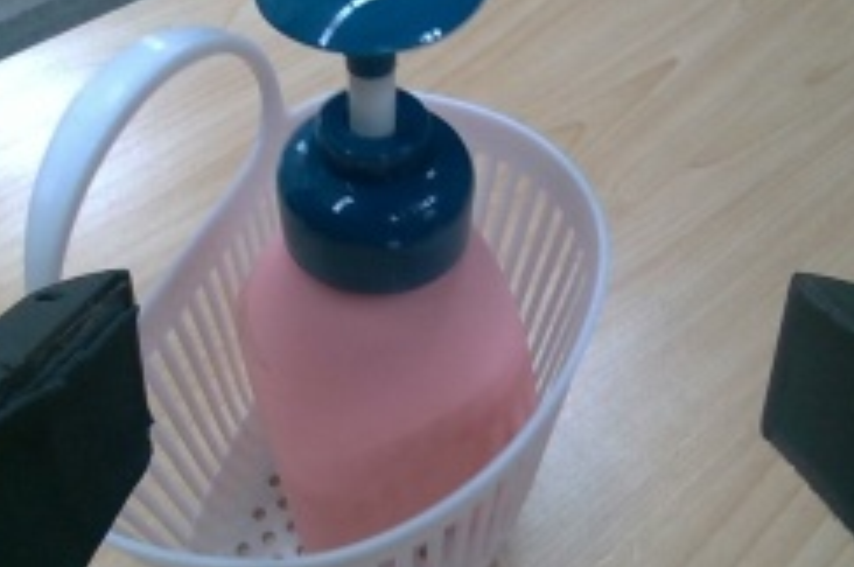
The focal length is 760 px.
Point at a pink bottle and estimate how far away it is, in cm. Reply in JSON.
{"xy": [379, 327], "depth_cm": 14.8}
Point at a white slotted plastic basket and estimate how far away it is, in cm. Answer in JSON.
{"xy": [204, 516], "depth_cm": 22.7}
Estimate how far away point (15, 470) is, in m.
0.070
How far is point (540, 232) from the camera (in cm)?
21.4
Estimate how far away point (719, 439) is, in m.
0.257
